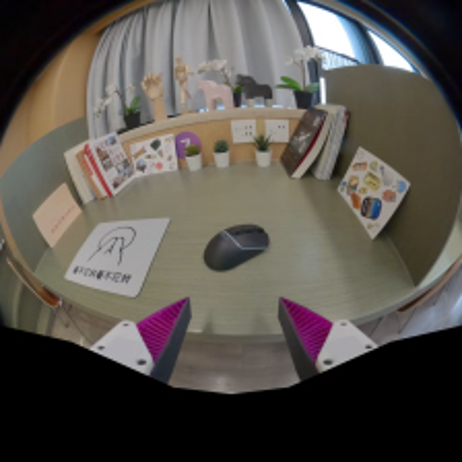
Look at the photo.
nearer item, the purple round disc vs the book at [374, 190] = the book
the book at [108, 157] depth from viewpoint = 46 centimeters
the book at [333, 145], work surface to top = 21 centimeters
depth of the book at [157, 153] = 56 centimeters
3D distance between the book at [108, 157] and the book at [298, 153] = 59 centimeters
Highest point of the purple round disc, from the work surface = 12 centimeters
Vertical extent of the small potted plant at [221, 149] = 8 centimeters
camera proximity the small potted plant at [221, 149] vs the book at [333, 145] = the book
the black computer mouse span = 10 centimeters
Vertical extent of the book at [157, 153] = 12 centimeters
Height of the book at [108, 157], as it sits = 19 centimeters
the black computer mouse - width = 5 centimeters
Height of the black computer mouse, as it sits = 3 centimeters
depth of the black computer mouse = 25 centimeters
